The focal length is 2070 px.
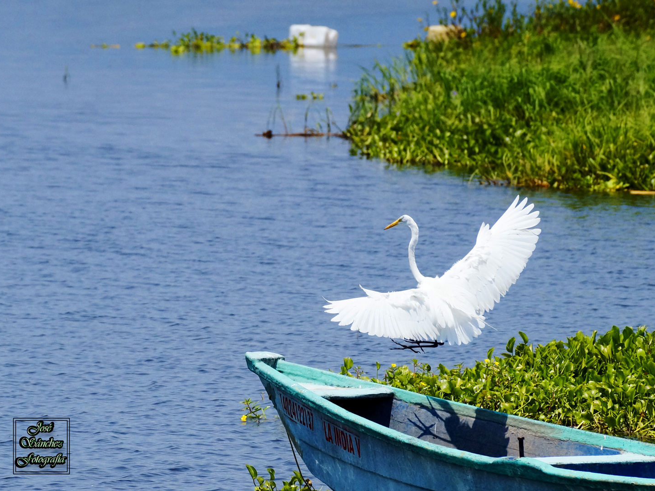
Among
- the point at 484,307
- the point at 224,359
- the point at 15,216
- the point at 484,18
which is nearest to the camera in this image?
the point at 484,307

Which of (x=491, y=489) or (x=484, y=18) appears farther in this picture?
(x=484, y=18)

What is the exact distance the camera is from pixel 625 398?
1656cm

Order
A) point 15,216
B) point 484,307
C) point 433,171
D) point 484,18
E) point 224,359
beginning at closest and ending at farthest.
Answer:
1. point 484,307
2. point 224,359
3. point 15,216
4. point 433,171
5. point 484,18

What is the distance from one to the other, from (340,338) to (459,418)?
24.9 ft

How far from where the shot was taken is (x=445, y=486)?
12.6 metres

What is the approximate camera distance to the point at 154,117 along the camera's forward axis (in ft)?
197

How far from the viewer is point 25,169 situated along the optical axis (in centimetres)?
4193

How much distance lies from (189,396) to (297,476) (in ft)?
13.0

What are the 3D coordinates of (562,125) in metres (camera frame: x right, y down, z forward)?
(4.35, -2.22, 38.27)

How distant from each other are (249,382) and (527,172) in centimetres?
1852

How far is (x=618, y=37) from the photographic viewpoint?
4735 centimetres

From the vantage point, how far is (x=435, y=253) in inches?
1156

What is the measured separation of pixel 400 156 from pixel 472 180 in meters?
3.69

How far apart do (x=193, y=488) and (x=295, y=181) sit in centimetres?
2529

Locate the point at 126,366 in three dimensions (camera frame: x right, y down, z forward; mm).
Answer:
(-1990, 1197, 20491)

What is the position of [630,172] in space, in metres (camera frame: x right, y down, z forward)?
(5.32, -1.28, 36.33)

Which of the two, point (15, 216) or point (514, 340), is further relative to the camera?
point (15, 216)

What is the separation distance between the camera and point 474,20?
54145 mm

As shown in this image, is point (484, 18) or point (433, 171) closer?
point (433, 171)

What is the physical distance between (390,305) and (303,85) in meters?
63.6

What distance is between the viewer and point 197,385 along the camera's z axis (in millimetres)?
19598

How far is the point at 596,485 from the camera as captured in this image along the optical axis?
36.2 ft
